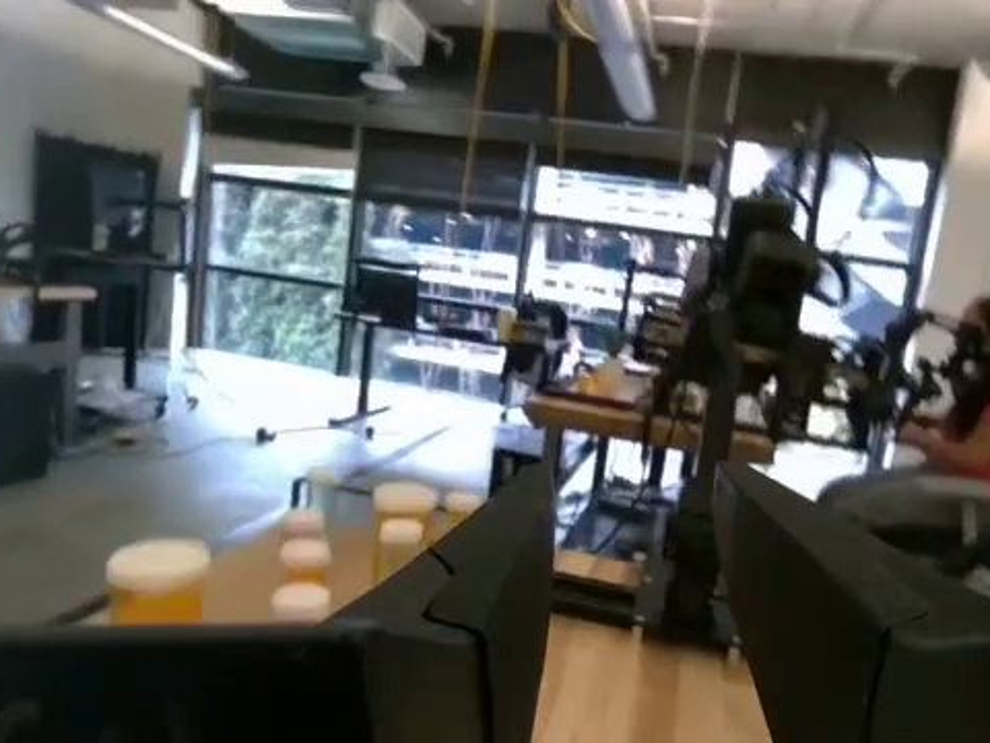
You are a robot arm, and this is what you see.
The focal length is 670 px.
The distance separating the white cap @ column 155, row 566 from the fingertips is 32.2 cm.
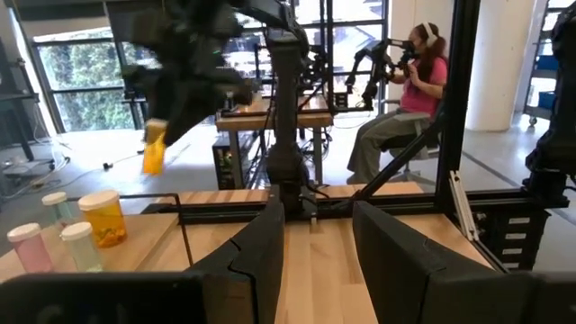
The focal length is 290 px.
The distance separating the pink bottle @ column 24, row 238 from the fingertips is 36.2 cm.
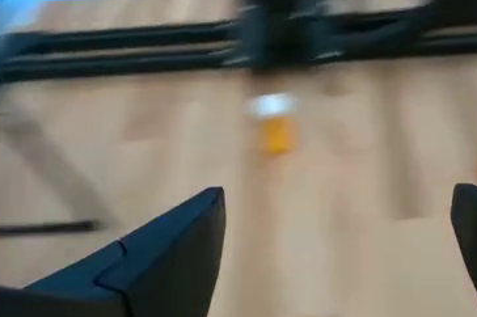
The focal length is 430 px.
The distance separating the white cap @ column 273, row 105 from the fingertips is 28.6 cm.
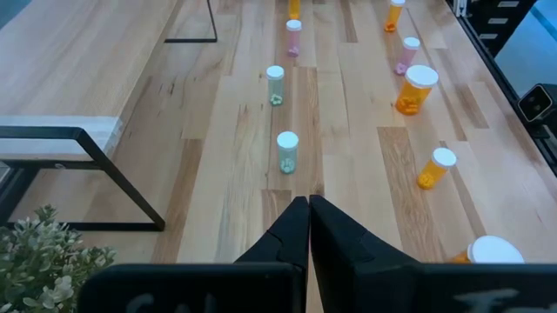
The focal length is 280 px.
The distance separating the white cap @ column 490, row 250 from the fingertips is 25.4 cm.
